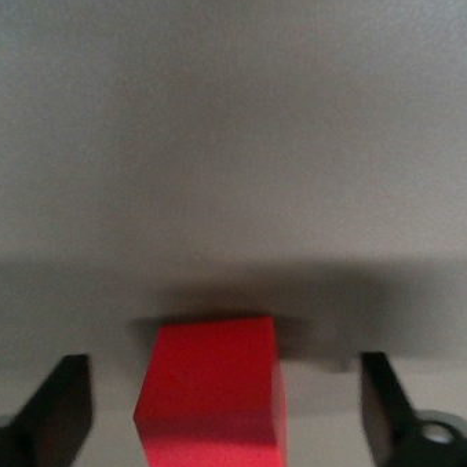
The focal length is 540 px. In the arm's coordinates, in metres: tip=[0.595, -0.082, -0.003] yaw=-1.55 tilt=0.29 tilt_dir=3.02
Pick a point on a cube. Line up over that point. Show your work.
Cube: at (214, 405)
Where the gripper would land: (226, 369)
Gap right in the image ~ 0.001 m
Gap up in the image ~ 0.019 m (measured in the arm's xy plane; from this camera angle, the point appears below the landing spot)
Image right, in the arm's axes = (cos(yaw), sin(yaw)) = (cos(-1.55), sin(-1.55)) = (0.021, -1.000)
Image up, in the arm's axes = (-sin(yaw), cos(yaw)) = (1.000, 0.021)
Move = gap right * image right + gap up * image up = 0.001 * (0.021, -1.000) + 0.019 * (1.000, 0.021) = (0.019, -0.001) m
Target = tip + move = (0.595, -0.082) + (0.019, -0.001) = (0.614, -0.083) m
Distance to move = sqrt(0.019**2 + (-0.001)**2) = 0.019 m
Lined up already (within 0.02 m)? 0.019 < 0.02, so yes
